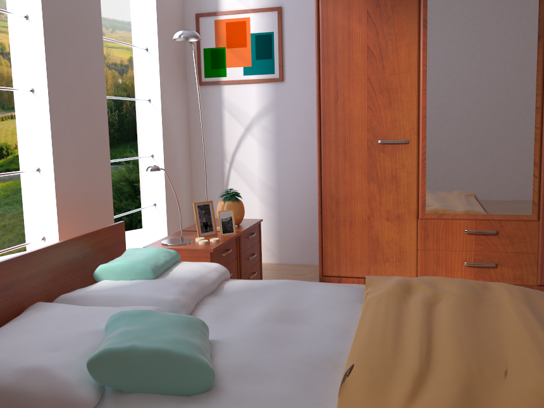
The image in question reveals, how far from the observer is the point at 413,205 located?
3438mm

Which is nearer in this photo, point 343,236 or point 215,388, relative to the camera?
point 215,388

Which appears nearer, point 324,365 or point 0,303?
point 324,365

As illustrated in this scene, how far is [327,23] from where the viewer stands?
134 inches

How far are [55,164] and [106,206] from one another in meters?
0.50

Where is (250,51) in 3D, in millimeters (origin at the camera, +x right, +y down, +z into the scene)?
(-157, -1096, 4018)

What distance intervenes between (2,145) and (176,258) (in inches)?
118

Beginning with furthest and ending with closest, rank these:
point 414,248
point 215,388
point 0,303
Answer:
point 414,248, point 0,303, point 215,388

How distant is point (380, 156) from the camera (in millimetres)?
3447

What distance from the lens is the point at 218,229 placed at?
127 inches

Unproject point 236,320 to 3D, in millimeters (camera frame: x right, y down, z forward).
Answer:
(-131, 433, 2095)

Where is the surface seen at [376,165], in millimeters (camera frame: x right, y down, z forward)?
(646, -238, 3459)

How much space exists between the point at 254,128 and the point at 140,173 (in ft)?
2.90

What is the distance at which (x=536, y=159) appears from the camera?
3.23 metres

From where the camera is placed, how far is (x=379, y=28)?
334cm

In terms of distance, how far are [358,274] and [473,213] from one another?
79 cm

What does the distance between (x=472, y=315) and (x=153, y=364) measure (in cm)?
114

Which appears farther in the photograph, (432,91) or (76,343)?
(432,91)

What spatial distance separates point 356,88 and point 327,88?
0.18m

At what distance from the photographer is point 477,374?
5.00 ft

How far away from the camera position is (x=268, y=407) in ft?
4.66

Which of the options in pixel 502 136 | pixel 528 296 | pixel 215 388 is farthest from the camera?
pixel 502 136

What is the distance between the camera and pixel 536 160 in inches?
127
